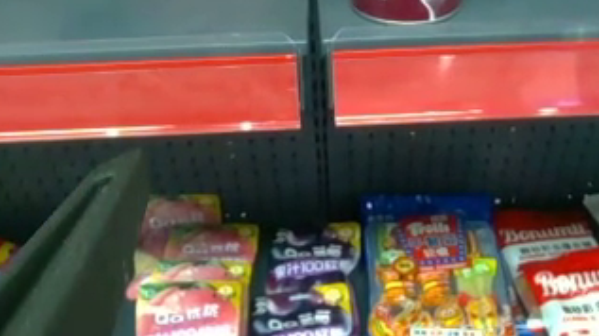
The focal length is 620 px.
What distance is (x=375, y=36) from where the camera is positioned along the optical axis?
0.32 m

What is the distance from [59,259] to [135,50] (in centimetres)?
24.8

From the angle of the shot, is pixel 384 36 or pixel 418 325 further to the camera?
pixel 418 325

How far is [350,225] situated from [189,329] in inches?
9.26

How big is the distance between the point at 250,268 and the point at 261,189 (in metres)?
0.11

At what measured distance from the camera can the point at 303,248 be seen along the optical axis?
0.75 m

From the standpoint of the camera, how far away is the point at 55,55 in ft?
1.09

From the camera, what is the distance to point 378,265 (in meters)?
0.69

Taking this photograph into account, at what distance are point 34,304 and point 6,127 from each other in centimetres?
29.0

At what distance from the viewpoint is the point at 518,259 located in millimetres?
695

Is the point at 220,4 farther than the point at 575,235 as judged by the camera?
No

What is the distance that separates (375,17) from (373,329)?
0.38 m

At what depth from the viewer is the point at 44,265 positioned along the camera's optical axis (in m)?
0.10

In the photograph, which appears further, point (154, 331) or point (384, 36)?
point (154, 331)

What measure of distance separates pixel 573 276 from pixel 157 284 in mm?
466

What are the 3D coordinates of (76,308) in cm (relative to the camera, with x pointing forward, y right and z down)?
(9.2, -3.3, 2.1)

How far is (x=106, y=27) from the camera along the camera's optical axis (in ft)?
1.16

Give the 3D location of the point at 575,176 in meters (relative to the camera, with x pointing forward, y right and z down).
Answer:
(0.781, 0.367, 0.012)

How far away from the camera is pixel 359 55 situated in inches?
12.66

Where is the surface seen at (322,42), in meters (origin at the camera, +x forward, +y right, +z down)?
(0.332, 0.014, -0.066)

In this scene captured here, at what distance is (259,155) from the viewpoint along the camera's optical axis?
2.462 ft
